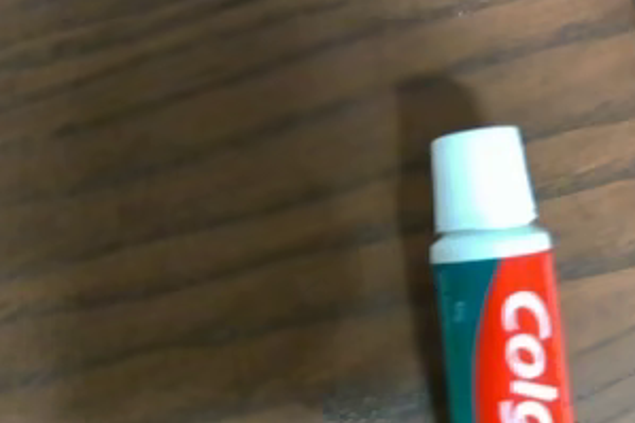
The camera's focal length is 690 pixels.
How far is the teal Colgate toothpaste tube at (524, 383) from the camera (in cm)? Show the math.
Actual span ~ 2.1 cm
Edges: (448, 391), (568, 380)
Span in the image = sqrt((568 - 448)**2 + (391 - 380)**2) = 121 px
Depth = focal length * actual span / span in the image = 690 * 2.1 / 121 = 12.0 cm
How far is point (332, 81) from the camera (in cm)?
13.8
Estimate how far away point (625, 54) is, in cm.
14.3
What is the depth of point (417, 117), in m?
0.139
